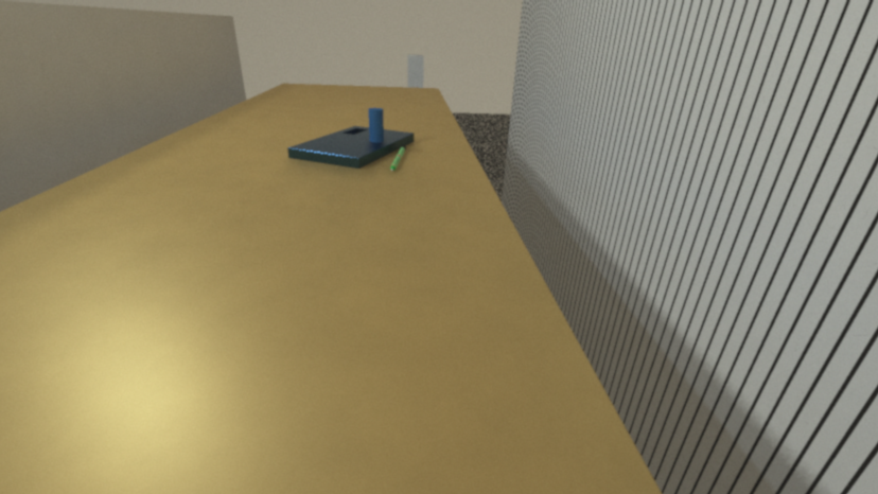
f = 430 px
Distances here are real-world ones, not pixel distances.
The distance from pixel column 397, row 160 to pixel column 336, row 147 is 11.0 centimetres.
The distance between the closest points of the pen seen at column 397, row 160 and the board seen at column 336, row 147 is 0.7 centimetres.
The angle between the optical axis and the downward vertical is 64 degrees.
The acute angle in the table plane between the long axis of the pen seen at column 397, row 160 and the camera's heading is 2 degrees.
